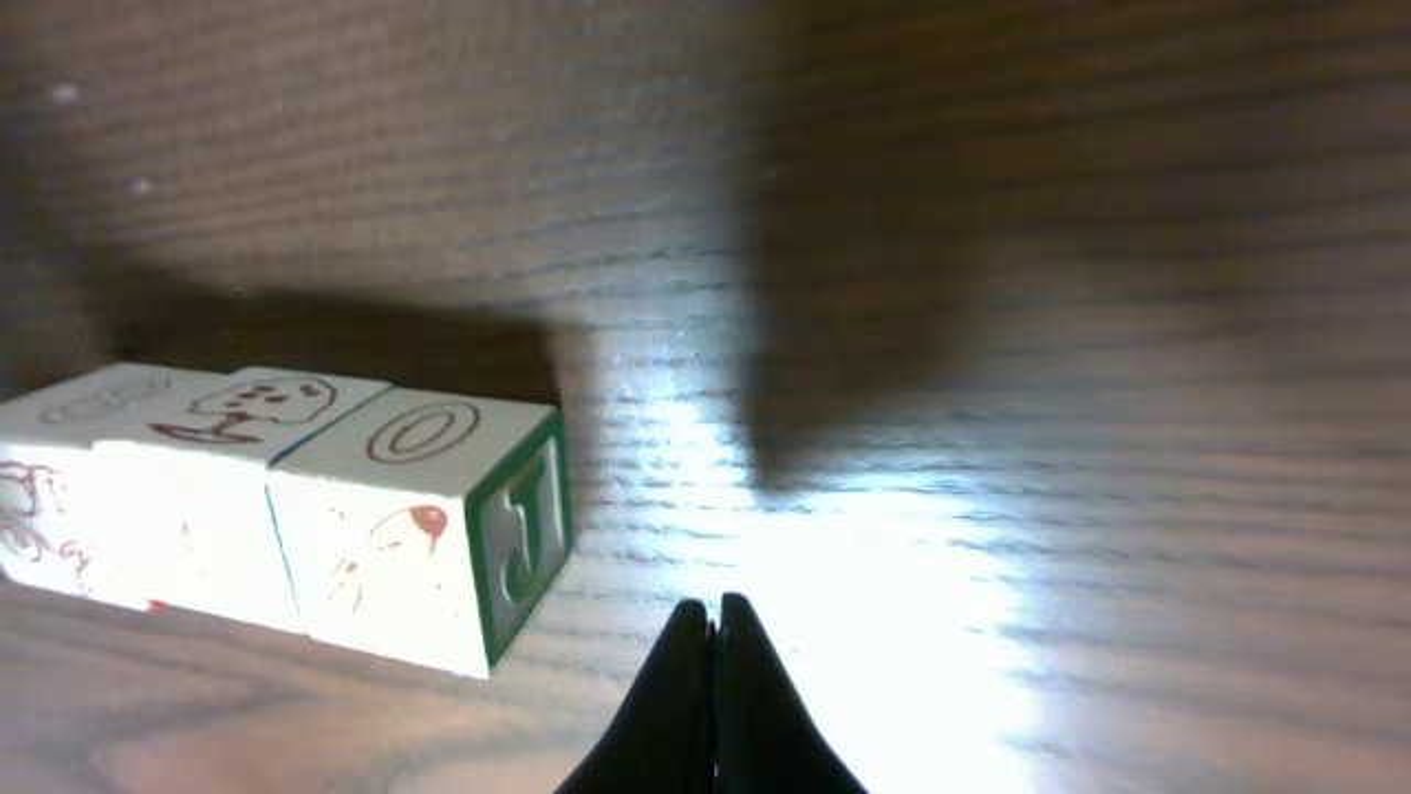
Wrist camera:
<question>What does the block @ (419,497) measure across?
Options: 0.8 in | 1.7 in | 0.4 in</question>
<answer>1.7 in</answer>
<question>how far away is the block @ (419,497) from the camera in this shot
Options: 5.5 in | 8.4 in | 3.6 in</question>
<answer>3.6 in</answer>
